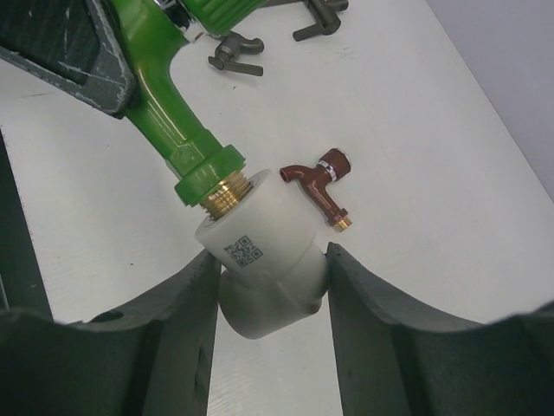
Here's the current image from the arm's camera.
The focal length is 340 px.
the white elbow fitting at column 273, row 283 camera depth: 0.121 meters.
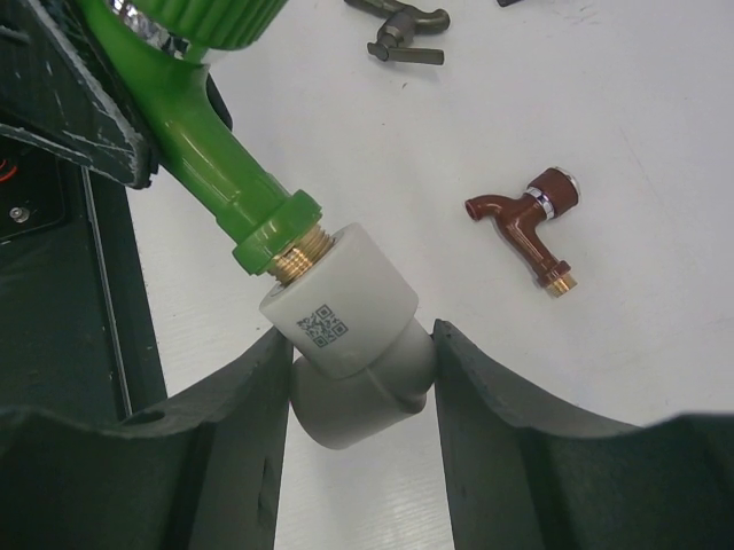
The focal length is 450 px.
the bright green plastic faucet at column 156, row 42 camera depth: 0.093 meters.
